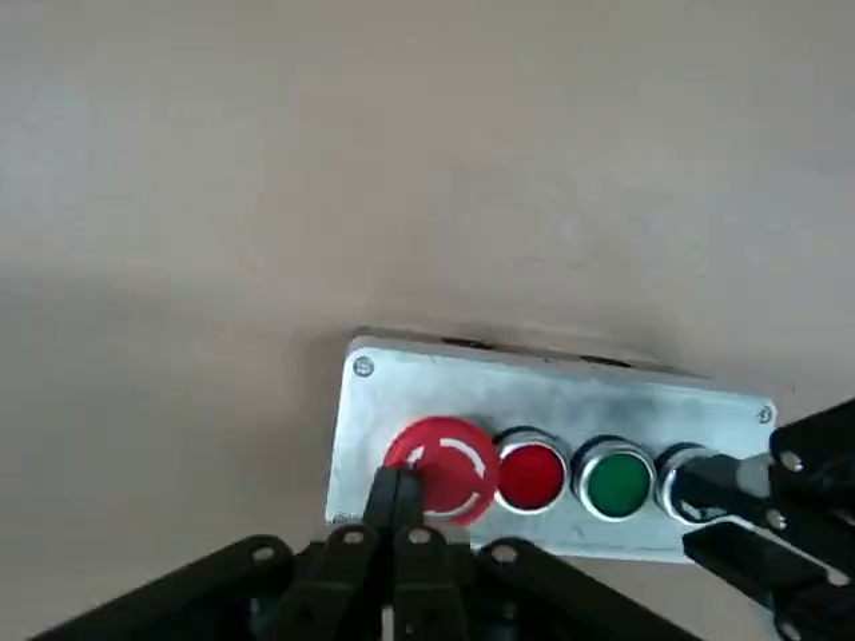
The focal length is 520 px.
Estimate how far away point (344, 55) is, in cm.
22.6
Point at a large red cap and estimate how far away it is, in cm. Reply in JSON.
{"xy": [456, 457], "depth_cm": 16.6}
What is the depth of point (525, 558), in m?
0.100
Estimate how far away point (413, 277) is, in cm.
24.1
